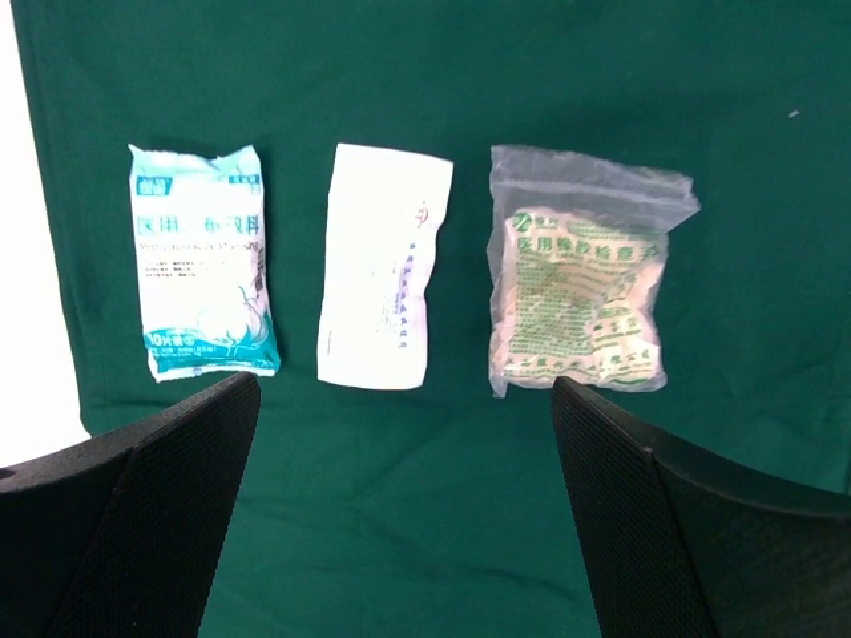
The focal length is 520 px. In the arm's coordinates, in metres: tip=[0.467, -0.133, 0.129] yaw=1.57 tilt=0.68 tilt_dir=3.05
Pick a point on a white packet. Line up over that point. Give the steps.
White packet: pixel (388, 196)
Going straight down, the gripper lands at: (397, 315)
Error right in the image ≈ -0.003 m
Error up in the image ≈ 0.056 m
Image right, in the arm's axes = (cos(yaw), sin(yaw)) = (cos(1.57), sin(1.57)) = (0.001, 1.000)
Image up, in the arm's axes = (-sin(yaw), cos(yaw)) = (-1.000, 0.001)
Move = error right × image right + error up × image up = -0.003 × (0.001, 1.000) + 0.056 × (-1.000, 0.001) = (-0.056, -0.003) m
Goal = tip + move = (0.467, -0.133) + (-0.056, -0.003) = (0.411, -0.136) m
Length of the move = √((-0.056)² + (-0.003)²) = 0.056 m
Lined up before the move (within 0.02 m)? 0.056 ≥ 0.02, so no
